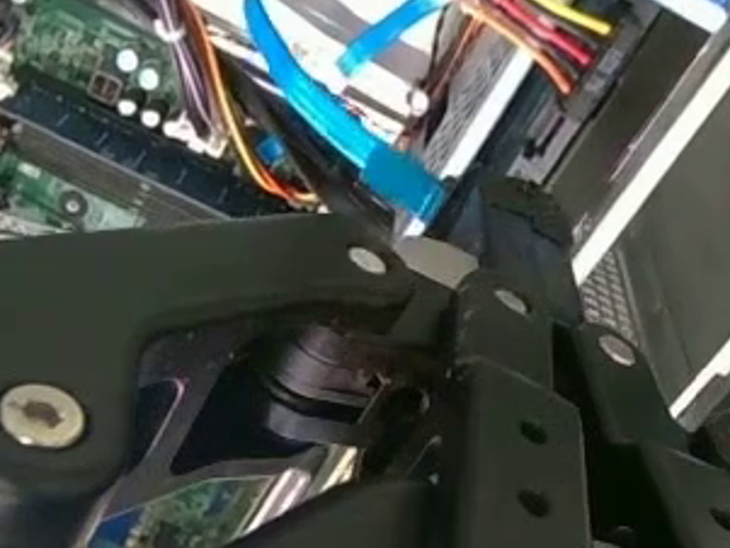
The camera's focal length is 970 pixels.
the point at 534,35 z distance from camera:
8.1 inches
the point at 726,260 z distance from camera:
11.5 inches
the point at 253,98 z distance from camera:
12.4 inches
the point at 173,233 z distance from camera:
3.9 inches
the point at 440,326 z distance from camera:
4.5 inches
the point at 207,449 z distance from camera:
4.1 inches
